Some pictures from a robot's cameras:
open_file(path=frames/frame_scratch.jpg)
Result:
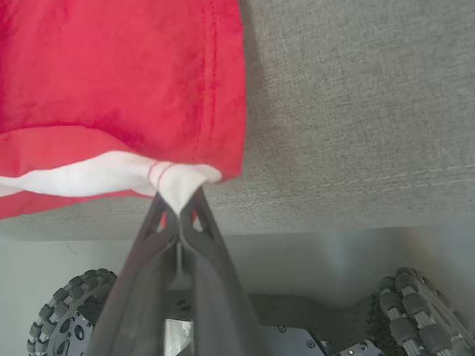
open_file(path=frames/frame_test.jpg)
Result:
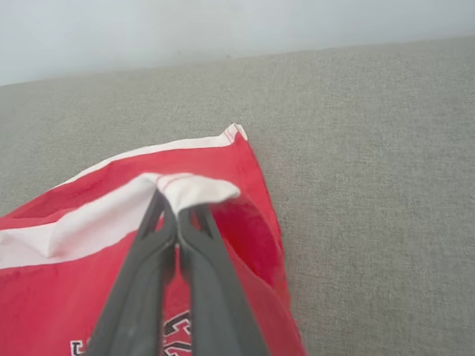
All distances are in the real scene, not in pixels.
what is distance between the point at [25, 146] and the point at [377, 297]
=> ~42.6 cm
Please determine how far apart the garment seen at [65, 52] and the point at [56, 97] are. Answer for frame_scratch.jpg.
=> The distance is about 3.2 cm.
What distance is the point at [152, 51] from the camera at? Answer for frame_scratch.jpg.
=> Maybe 18.0 cm.
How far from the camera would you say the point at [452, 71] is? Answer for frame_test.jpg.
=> Looks like 32.4 cm.
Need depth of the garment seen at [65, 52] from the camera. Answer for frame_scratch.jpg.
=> The depth is 20.0 cm.
